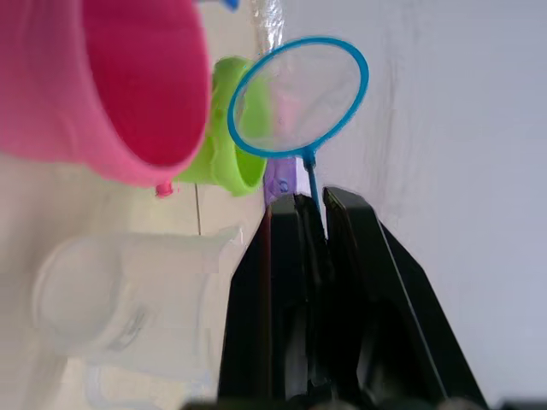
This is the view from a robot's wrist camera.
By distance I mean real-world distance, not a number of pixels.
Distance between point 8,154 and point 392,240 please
approximately 7.1 in
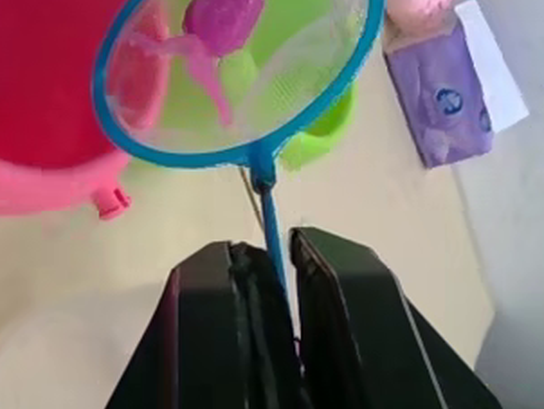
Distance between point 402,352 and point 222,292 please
approximately 0.8 in
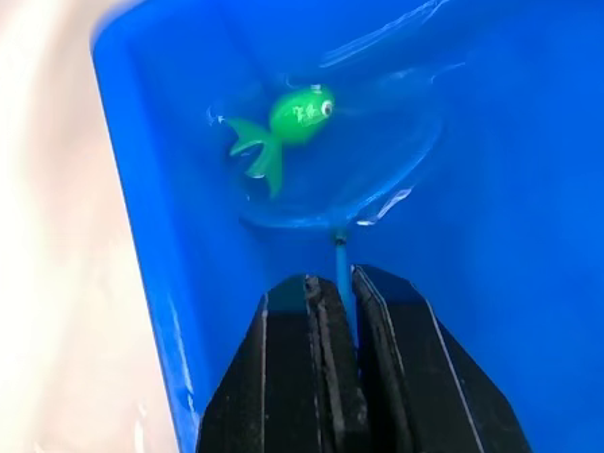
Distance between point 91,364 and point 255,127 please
approximately 4.4 in
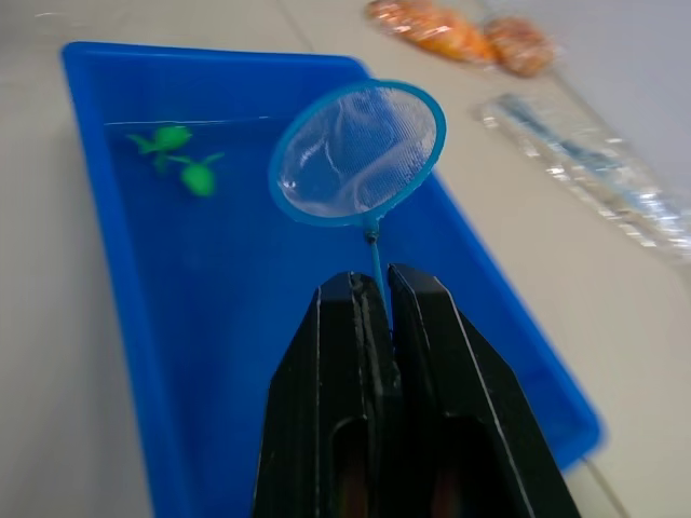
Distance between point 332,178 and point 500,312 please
approximately 5.1 in
